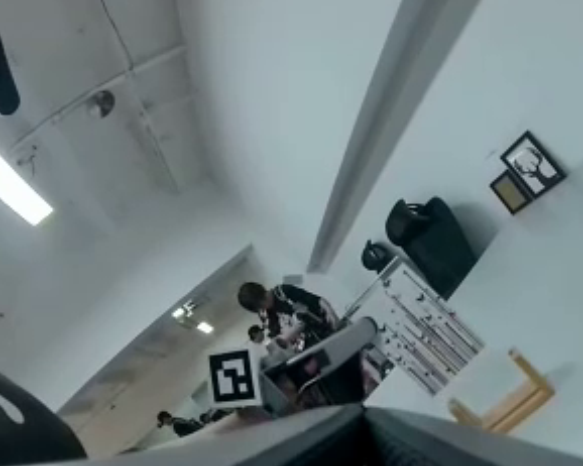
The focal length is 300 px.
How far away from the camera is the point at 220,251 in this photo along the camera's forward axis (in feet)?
10.478

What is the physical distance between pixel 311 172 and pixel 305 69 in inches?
23.84

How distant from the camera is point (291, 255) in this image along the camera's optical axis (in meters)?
3.085

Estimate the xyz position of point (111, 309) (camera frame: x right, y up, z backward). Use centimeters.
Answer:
(-177.4, -69.8, -289.2)

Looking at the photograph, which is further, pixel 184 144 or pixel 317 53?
pixel 184 144

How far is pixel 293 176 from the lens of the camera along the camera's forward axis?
1.953 meters

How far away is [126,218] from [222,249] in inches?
43.80

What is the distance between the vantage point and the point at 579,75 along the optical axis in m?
0.536

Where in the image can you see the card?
[235,378]

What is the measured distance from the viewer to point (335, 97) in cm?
121.6

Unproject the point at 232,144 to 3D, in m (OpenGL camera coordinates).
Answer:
(-0.468, 0.690, -2.444)

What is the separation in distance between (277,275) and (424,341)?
9.793ft

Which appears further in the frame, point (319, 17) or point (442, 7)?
point (319, 17)

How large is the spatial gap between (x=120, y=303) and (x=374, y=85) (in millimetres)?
2969

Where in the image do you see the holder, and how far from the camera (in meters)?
(517,392), 0.238 meters

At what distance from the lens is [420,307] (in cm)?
30.0

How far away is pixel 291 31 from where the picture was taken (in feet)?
3.882

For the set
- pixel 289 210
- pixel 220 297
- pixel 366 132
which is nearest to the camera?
pixel 366 132

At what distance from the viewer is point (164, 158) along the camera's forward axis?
2.873m
